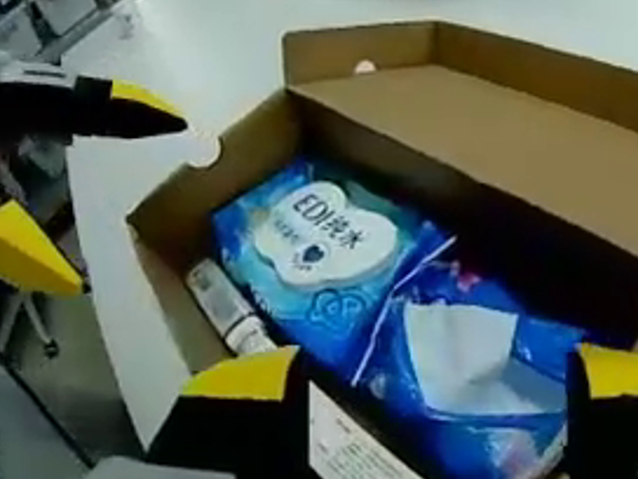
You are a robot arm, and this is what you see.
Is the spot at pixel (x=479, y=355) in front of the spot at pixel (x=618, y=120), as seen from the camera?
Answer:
Yes.
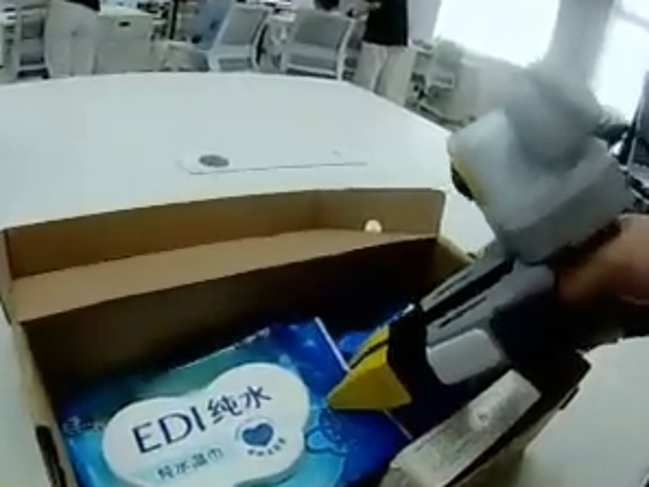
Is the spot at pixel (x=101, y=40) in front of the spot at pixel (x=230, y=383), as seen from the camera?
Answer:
No.
